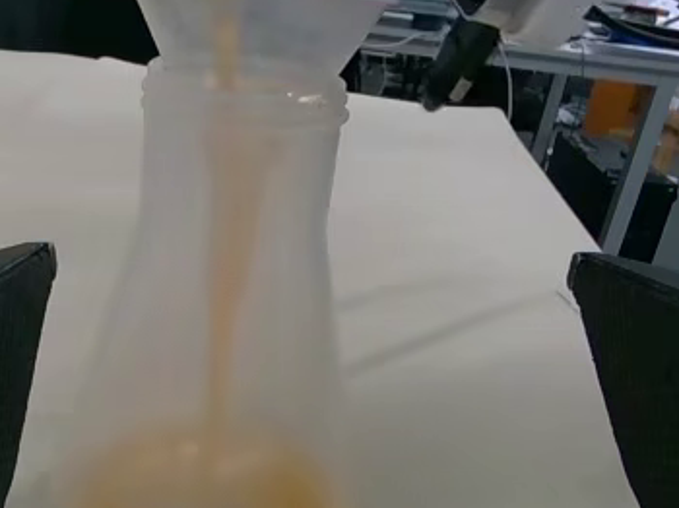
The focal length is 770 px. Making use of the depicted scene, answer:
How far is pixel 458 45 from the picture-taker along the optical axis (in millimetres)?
212

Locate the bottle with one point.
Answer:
(212, 396)

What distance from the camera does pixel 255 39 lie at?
0.516 feet

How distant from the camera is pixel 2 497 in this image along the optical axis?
0.261 ft

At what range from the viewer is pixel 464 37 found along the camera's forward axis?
8.18 inches

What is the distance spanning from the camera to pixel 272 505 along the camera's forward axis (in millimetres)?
235

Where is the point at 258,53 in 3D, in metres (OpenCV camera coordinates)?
(-0.017, -0.042, 0.159)

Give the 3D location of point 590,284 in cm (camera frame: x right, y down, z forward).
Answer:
(3.2, 0.4, 10.2)

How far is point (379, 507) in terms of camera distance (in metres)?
0.244

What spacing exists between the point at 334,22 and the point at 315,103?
0.71 inches

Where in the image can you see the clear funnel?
(243,0)

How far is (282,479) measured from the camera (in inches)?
9.66

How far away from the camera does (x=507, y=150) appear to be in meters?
0.663

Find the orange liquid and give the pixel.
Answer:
(220, 243)
